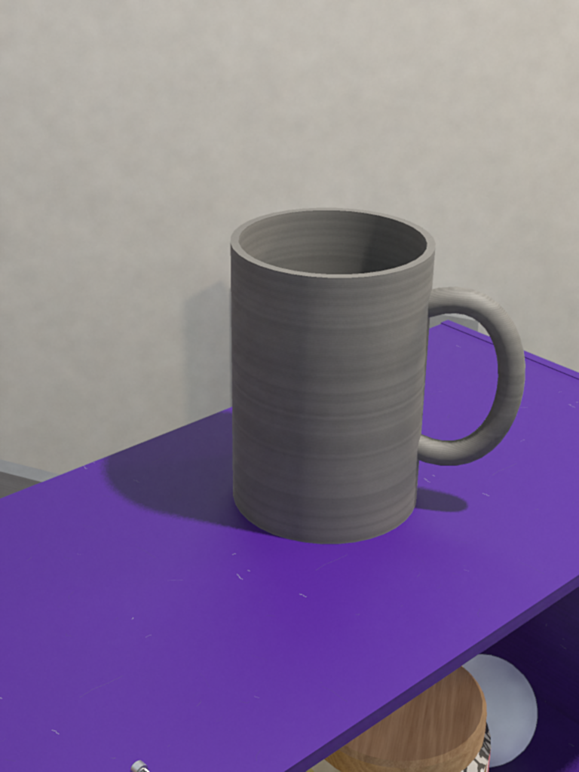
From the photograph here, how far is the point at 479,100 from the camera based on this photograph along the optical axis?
2491 millimetres

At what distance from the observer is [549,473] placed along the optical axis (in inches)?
18.90

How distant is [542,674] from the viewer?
2.097 ft

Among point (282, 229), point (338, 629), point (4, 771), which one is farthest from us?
point (282, 229)

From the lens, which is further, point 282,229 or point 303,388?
point 282,229

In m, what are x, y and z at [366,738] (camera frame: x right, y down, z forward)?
(0.032, 0.146, 0.473)

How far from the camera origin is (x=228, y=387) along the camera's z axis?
106.53 inches

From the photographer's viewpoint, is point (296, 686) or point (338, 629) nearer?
point (296, 686)

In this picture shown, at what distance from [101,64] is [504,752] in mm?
1999

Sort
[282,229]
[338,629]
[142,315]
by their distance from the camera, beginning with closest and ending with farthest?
[338,629]
[282,229]
[142,315]

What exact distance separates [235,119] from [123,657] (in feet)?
7.052

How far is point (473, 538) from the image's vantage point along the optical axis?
1.432 ft

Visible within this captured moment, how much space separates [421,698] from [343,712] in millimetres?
153

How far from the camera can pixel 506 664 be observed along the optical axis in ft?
1.946

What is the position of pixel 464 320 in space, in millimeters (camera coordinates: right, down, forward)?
(353, -131, 2308)

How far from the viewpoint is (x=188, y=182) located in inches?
97.07

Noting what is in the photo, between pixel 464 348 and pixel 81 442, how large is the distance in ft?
7.220

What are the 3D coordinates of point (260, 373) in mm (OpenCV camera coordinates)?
(-10, -4, 410)

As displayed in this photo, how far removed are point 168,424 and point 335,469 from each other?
2.328m

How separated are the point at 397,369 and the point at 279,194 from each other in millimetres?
2145

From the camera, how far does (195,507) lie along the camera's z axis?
453 millimetres

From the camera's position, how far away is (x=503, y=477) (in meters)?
0.476

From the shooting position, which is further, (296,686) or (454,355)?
(454,355)
